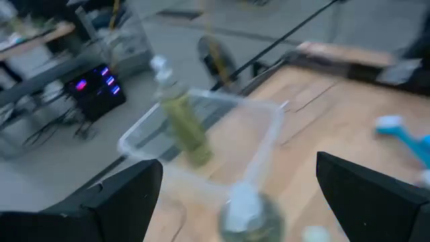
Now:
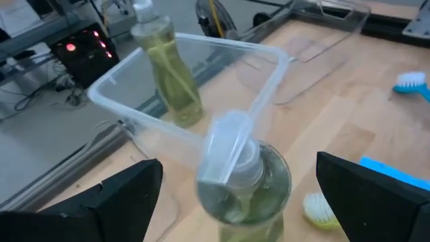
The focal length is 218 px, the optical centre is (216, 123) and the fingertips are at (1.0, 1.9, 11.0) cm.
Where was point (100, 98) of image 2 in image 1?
[128, 148]
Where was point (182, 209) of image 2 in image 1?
[201, 239]
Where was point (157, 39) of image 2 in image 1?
[174, 99]
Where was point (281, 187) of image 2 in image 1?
[277, 228]
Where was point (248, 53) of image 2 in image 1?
[248, 106]
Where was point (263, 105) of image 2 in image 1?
[262, 160]
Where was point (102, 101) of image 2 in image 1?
[130, 151]
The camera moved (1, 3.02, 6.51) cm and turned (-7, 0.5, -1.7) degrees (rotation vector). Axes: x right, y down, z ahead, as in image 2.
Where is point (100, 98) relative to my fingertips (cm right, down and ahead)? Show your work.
Same point in image 1: (128, 148)
Lens distortion: small
Corrected for the turn = (128, 148) rotated by (7, -0.5, 1.7) degrees = (126, 119)
Shift in x = 126 - 100 = 26 px
Pixels from centre = 126 - 216 = -90 px
Depth = (focal length * move right - pixels from centre * move ahead) / shift = (218 * 1 - (-90) * 6.51) / 26 = (218 - (-585.9)) / 26 = 803.9 / 26 = 30.9 cm
Right of the camera: about -16.6 cm
Down from the camera: about -3.5 cm
Offset = (right, down, depth) - fingertips = (-16.6, -3.5, 30.9) - (1.0, 1.9, 11.0) = (-17.6, -5.4, 19.9) cm
Is that point where the fingertips would close? no
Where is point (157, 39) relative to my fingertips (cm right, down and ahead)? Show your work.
Same point in image 1: (174, 99)
Lens distortion: small
Corrected for the turn = (174, 99) rotated by (7, -0.5, 1.7) degrees = (172, 70)
Shift in y = 70 - 39 = 31 px
Pixels from centre = 70 - 123 = -53 px
Depth = (focal length * move down - pixels from centre * move ahead) / shift = (218 * 3.02 - (-53) * 6.51) / 31 = (658.36 - (-345.03)) / 31 = 1003.39 / 31 = 32.4 cm
Right of the camera = (x - centre x) * depth / focal length = (157 - 216) * 32.4 / 218 = -8.8 cm
Down from the camera = (y - centre y) * depth / focal length = (39 - 123) * 32.4 / 218 = -12.5 cm
Offset = (right, down, depth) - fingertips = (-8.8, -12.5, 32.4) - (1.0, 1.9, 11.0) = (-9.8, -14.4, 21.4) cm
Is that point where the fingertips would close? no
